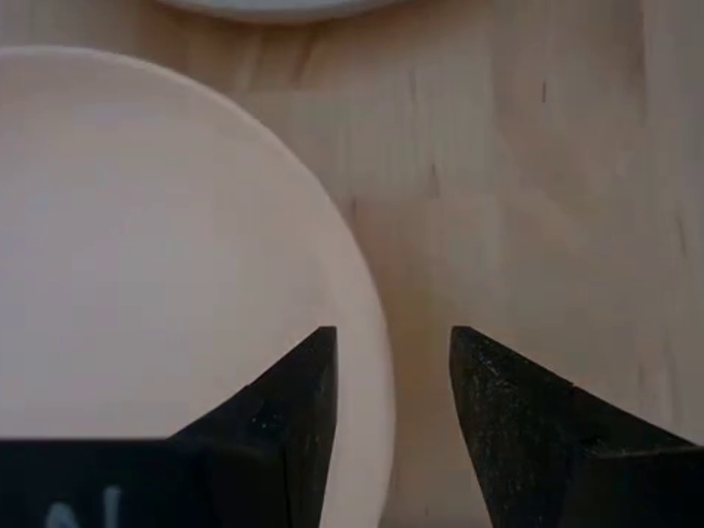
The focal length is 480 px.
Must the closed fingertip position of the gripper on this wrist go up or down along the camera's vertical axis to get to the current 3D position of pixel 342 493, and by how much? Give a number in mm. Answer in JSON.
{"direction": "down", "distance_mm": 43}

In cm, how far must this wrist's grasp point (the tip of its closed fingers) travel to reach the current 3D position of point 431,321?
3.1

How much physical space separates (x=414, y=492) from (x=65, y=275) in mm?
119

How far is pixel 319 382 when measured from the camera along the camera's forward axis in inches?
3.08

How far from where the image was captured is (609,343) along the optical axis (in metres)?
0.137

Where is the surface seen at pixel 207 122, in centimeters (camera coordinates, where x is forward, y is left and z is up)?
(13.4, 4.0, 4.0)

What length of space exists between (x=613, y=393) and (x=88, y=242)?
0.523 ft

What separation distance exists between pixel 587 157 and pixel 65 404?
0.169 meters

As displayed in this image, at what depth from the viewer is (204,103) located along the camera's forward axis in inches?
5.18

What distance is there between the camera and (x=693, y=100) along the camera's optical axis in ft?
0.465

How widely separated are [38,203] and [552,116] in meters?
0.154

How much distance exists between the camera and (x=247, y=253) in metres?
0.137

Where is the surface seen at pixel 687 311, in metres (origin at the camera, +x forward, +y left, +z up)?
(0.138, -0.099, -0.014)

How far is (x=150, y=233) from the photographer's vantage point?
0.139m

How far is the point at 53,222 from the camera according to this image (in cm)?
13.9

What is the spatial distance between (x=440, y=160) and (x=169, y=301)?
0.293ft

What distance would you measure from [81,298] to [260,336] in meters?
0.053

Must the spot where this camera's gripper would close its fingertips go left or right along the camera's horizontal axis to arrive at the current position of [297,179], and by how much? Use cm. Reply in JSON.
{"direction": "left", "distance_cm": 2.6}

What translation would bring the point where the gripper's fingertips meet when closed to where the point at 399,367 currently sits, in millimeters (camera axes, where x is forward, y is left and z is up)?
(28, -3, -10)

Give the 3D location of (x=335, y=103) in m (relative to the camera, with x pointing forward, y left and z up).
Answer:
(0.141, 0.005, 0.048)

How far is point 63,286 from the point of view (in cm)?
13.8

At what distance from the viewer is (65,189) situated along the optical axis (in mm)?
139
